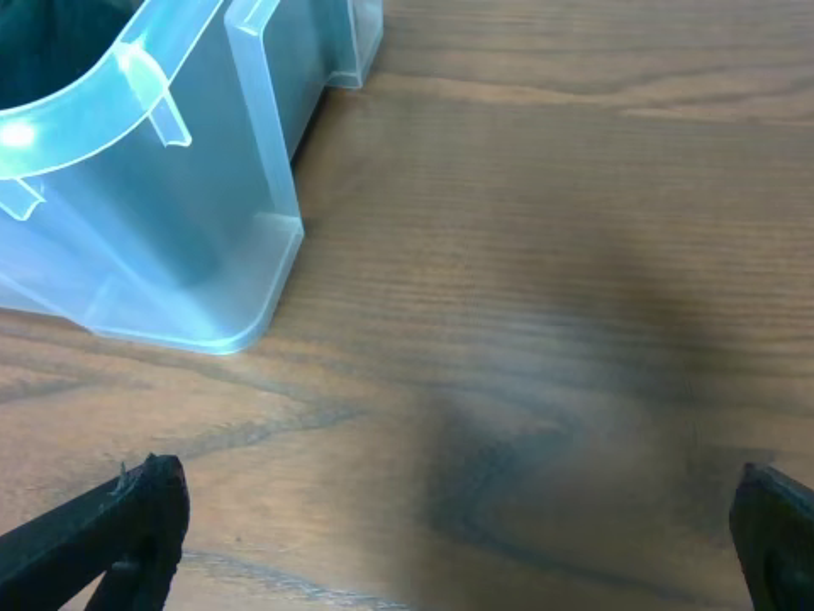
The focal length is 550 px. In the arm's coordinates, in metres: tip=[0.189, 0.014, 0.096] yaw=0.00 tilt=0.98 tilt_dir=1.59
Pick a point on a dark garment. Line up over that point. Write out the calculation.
Dark garment: at (48, 39)
Spot straight below the gripper: (469, 573)
Gap right in the picture ≈ -0.154 m
Gap up in the picture ≈ 0.168 m
Picture right, in the arm's axes = (cos(yaw), sin(yaw)) = (cos(0.00), sin(0.00)) = (1.000, 0.000)
Picture up, in the arm's axes = (-sin(yaw), cos(yaw)) = (0.000, 1.000)
Move = gap right × picture right + gap up × picture up = -0.154 × (1.000, 0.000) + 0.168 × (0.000, 1.000) = (-0.154, 0.168) m
Goal = tip + move = (0.189, 0.014) + (-0.154, 0.168) = (0.035, 0.182) m
Length of the move = √((-0.154)² + 0.168²) = 0.228 m
Lined up before the move (within 0.02 m)? 0.228 ≥ 0.02, so no
